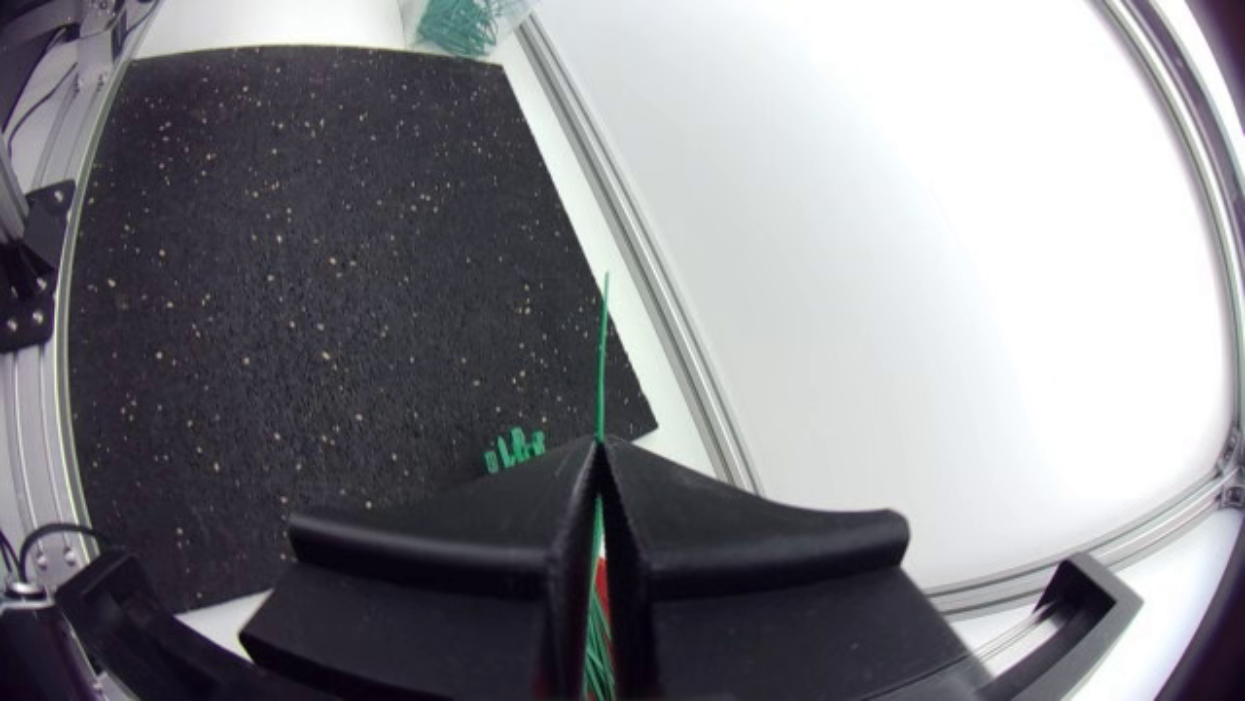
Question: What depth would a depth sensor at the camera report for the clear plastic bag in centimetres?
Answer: About 52.5 centimeters from the camera.

